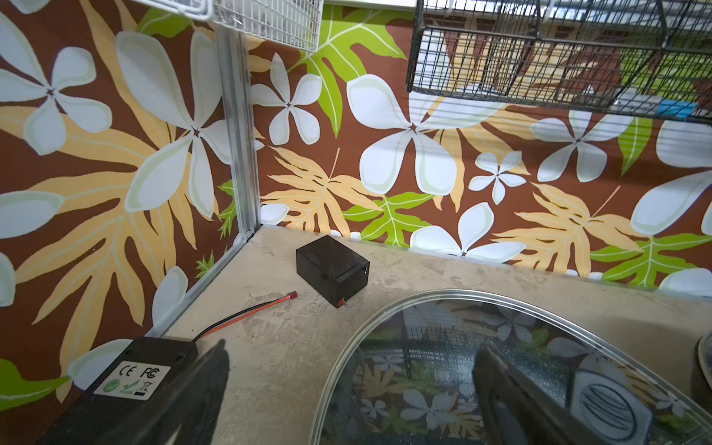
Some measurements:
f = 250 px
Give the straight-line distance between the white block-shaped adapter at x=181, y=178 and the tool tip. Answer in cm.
not in this picture
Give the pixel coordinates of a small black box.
x=331, y=270
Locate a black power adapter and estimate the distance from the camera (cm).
x=115, y=388, 22.8 cm
